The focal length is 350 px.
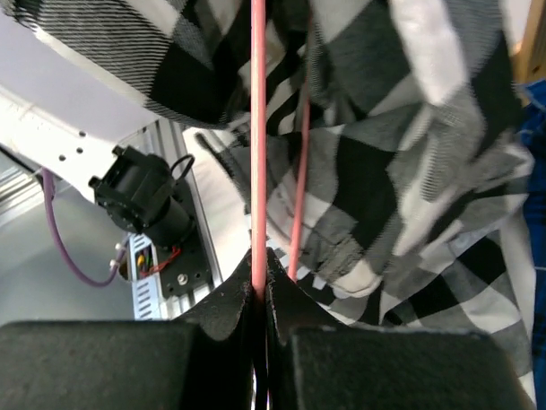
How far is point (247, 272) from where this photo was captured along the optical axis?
11.4 centimetres

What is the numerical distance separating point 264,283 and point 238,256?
1.167ft

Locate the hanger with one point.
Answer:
(258, 125)

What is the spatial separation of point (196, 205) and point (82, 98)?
313mm

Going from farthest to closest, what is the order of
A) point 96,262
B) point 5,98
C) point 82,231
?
1. point 82,231
2. point 96,262
3. point 5,98

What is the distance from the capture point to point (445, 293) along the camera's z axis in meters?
0.338

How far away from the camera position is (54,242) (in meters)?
0.610

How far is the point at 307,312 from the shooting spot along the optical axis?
0.083 metres

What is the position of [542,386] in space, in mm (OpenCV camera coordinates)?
(213, 143, 276)

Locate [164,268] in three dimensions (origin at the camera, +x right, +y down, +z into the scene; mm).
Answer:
(-148, 87, 477)

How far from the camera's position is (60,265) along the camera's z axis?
1.868 ft

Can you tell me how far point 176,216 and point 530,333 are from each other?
398 millimetres

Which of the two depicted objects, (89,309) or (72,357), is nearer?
(72,357)

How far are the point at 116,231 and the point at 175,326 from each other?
1.934 ft

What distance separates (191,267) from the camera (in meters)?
0.462

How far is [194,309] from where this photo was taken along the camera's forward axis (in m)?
0.085

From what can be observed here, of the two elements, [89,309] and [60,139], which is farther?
[89,309]

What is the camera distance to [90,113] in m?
0.651
